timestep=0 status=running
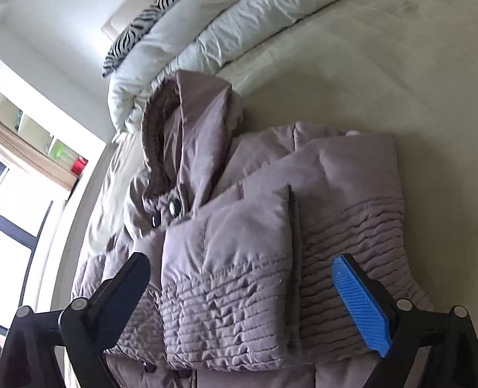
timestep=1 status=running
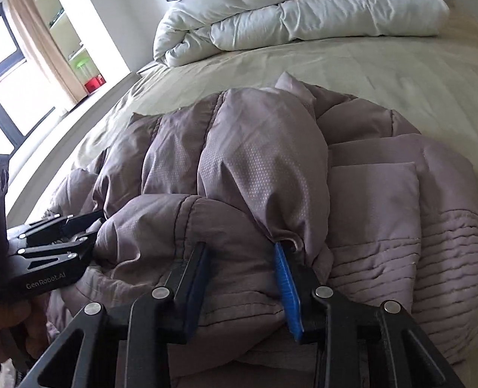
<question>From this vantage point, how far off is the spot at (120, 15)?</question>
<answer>122.4 centimetres</answer>
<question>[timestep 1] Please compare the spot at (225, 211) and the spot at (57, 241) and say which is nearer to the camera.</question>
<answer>the spot at (225, 211)</answer>
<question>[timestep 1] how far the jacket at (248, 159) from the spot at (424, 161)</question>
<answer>11.9 centimetres</answer>
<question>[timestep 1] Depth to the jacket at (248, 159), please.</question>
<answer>12.7 centimetres</answer>
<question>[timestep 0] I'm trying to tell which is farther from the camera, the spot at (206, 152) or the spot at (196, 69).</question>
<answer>the spot at (196, 69)</answer>
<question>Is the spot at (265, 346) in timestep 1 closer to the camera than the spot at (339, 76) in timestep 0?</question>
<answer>yes</answer>
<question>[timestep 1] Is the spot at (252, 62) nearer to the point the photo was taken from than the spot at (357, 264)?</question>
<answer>no</answer>
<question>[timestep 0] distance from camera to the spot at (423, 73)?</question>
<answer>17.6 centimetres</answer>
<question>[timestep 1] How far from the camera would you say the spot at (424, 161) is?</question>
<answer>11.6 centimetres</answer>
